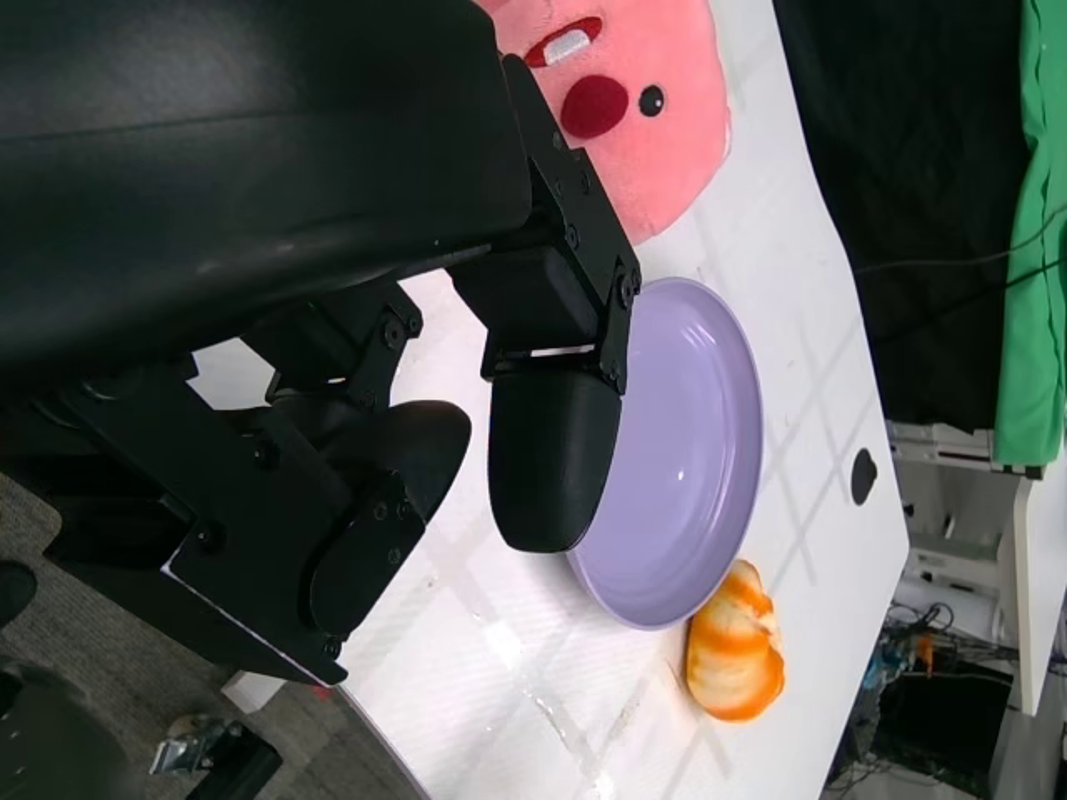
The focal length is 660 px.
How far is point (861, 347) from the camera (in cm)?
65.0
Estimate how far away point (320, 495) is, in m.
0.09
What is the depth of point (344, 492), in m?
0.10
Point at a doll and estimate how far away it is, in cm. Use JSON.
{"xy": [626, 100], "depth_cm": 21.8}
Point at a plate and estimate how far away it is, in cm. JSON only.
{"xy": [684, 452], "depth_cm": 42.6}
